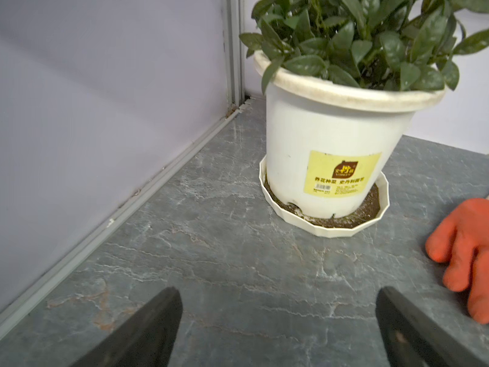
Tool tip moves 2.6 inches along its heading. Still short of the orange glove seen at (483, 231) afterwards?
yes

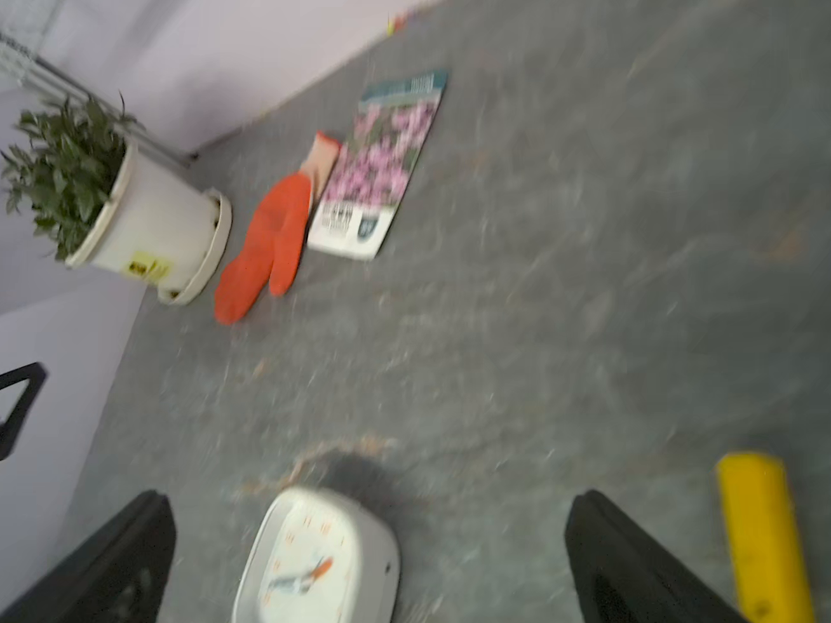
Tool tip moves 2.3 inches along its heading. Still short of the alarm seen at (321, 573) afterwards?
yes

